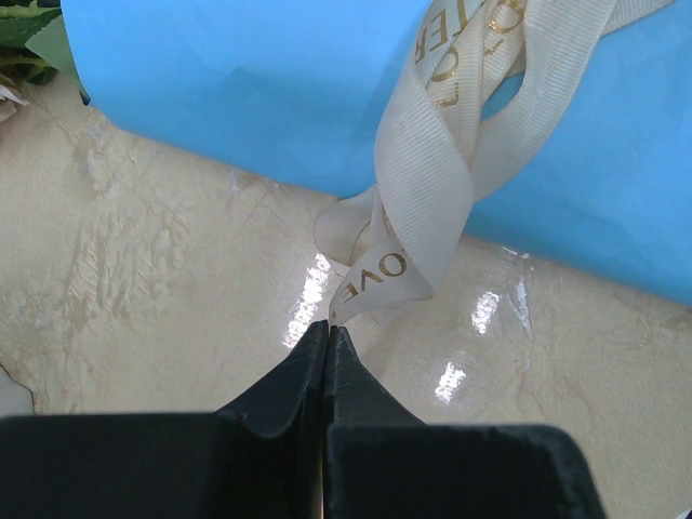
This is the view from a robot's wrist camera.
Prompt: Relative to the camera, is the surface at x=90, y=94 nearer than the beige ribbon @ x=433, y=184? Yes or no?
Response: No

